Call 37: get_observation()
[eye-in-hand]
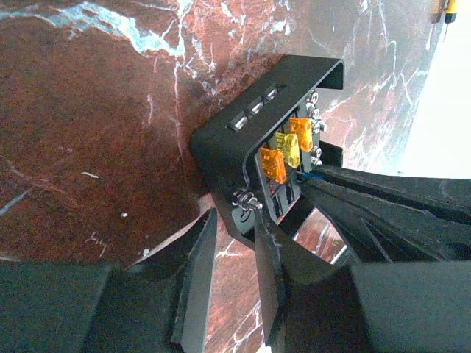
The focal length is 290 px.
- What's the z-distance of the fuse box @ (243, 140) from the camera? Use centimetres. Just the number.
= 12
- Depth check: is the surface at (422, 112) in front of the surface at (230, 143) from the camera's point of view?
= no
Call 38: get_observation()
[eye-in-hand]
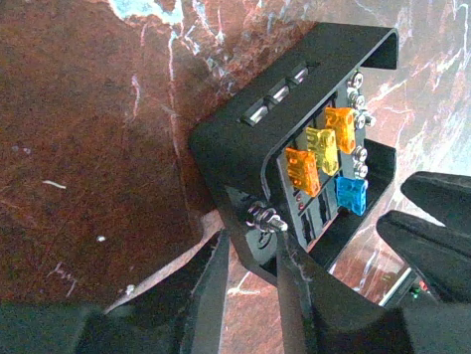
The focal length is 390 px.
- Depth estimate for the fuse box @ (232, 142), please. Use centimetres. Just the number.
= 12
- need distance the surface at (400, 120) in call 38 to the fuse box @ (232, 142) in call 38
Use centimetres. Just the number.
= 19
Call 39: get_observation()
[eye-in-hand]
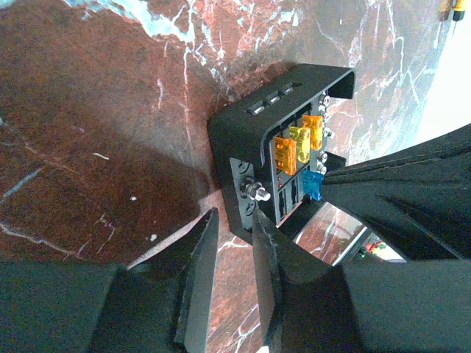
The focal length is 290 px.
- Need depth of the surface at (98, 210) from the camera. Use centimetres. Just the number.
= 11
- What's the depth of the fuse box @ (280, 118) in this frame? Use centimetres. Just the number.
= 12
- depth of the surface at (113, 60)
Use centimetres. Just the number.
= 9
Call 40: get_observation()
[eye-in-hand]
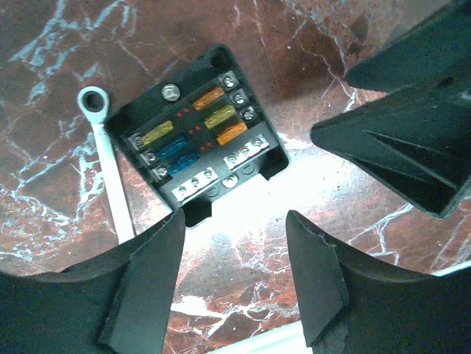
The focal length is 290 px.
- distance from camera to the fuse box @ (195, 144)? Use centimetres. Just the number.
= 18
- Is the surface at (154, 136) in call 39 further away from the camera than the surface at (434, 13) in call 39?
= no
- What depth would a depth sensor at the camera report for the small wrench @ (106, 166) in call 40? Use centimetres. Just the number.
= 20
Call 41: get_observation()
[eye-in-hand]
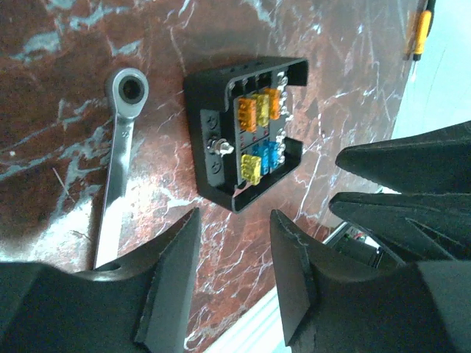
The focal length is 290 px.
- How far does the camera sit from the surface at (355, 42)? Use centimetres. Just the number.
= 33
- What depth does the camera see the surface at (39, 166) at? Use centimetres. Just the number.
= 12
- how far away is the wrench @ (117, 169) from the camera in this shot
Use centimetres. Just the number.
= 14
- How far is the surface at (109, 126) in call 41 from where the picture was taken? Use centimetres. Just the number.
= 14
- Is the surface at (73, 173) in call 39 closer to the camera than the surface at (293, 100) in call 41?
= yes
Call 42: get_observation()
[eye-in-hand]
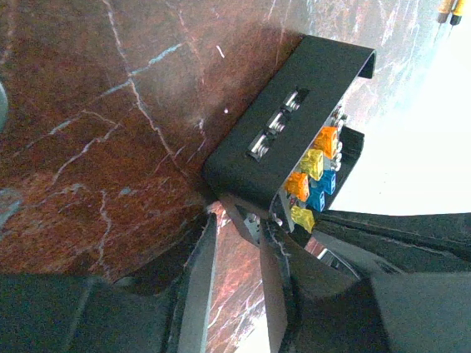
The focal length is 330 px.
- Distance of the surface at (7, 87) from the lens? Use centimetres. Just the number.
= 6
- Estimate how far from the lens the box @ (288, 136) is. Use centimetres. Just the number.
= 12
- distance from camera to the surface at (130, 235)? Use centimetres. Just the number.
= 11
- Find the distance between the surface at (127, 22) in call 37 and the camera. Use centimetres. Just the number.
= 9
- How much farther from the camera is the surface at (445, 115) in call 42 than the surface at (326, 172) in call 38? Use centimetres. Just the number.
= 44
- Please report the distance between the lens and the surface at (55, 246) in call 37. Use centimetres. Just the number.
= 10
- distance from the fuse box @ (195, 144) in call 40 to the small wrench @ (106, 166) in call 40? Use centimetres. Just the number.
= 7
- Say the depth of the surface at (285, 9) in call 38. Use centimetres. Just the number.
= 14
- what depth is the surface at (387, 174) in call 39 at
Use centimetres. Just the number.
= 13
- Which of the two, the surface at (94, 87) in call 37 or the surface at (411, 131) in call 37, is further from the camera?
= surface at (411, 131) in call 37
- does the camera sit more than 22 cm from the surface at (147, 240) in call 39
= no
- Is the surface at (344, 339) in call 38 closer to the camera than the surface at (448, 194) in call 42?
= yes
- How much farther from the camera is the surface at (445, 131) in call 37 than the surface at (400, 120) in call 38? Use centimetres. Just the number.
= 27
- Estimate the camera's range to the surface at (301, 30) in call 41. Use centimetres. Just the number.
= 24
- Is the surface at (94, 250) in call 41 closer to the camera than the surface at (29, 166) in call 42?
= no
